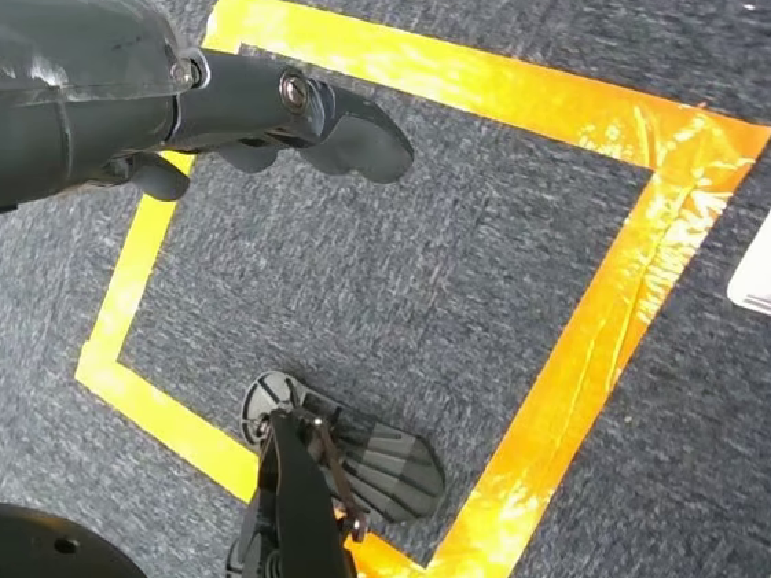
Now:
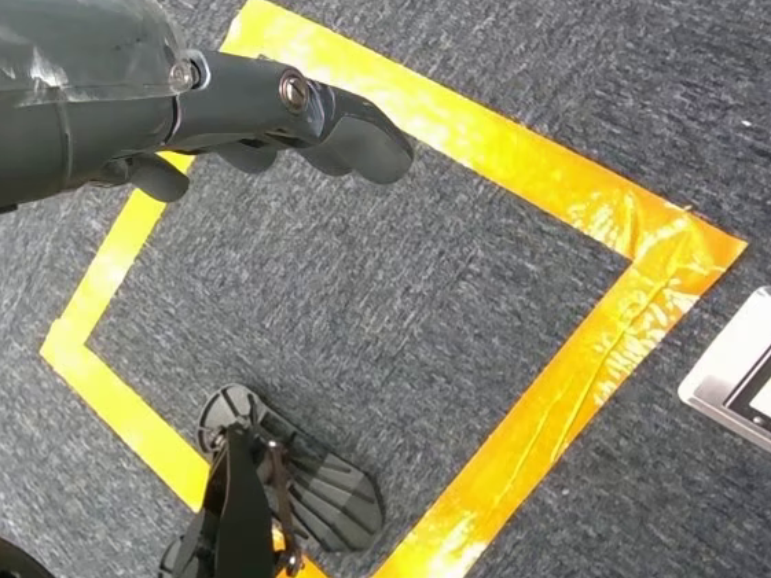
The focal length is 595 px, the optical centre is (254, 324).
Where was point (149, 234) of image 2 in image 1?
[162, 241]
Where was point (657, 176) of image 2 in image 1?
[664, 80]
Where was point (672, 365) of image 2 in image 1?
[716, 269]
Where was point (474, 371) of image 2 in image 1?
[510, 314]
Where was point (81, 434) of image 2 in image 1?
[128, 450]
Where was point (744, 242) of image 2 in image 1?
[769, 128]
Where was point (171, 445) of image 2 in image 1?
[217, 444]
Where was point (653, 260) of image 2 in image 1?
[675, 165]
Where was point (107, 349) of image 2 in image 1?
[140, 361]
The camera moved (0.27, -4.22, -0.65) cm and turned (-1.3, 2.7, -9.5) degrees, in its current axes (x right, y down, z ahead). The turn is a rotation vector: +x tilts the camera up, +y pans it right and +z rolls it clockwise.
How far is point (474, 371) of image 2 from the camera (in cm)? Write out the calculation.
Same point in image 1: (510, 314)
Lens distortion: small
Corrected for the turn = (510, 314) rotated by (1.3, -2.7, 9.5) degrees = (477, 340)
Parallax in y = 340 - 371 = -31 px
Pixels from centre = 340 - 324 = 16 px
Depth = (focal length * move down - pixels from centre * move ahead) / parallax = (595 * (-4.22) - 16 * (-0.65)) / (-31) = (-2510.9 - (-10.4)) / (-31) = -2500.5 / (-31) = 80.7 cm
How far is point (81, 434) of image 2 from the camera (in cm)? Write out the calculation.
Same point in image 1: (128, 450)
Lens distortion: small
Corrected for the turn = (128, 450) rotated by (1.3, -2.7, 9.5) degrees = (81, 412)
Parallax in y = 412 - 434 = -22 px
Pixels from centre = 412 - 324 = 88 px
Depth = (focal length * move down - pixels from centre * move ahead) / parallax = (595 * (-4.22) - 88 * (-0.65)) / (-22) = (-2510.9 - (-57.2)) / (-22) = -2453.7 / (-22) = 111.5 cm
